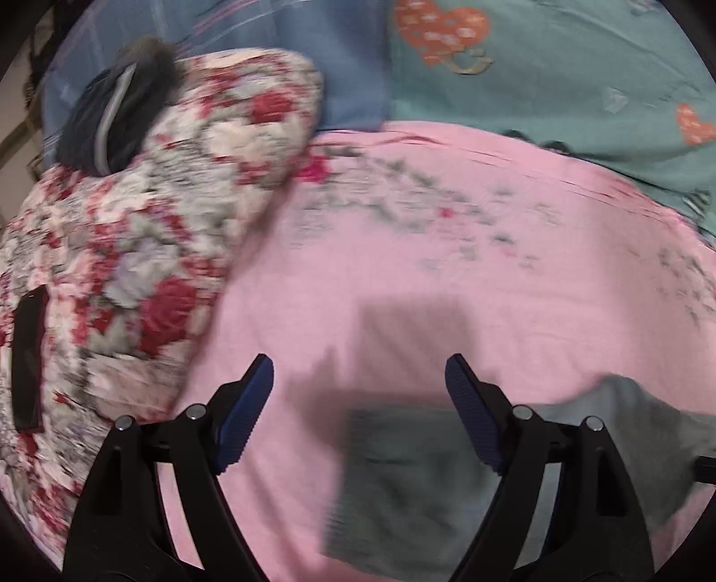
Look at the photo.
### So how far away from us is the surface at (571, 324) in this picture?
21.5 centimeters

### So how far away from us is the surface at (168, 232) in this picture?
20.1 centimeters

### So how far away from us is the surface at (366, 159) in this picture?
38.0 centimeters

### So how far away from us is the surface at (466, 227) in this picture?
29.7 centimeters

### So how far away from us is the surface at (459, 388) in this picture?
9.5 centimeters

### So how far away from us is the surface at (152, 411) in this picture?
17.4 centimeters

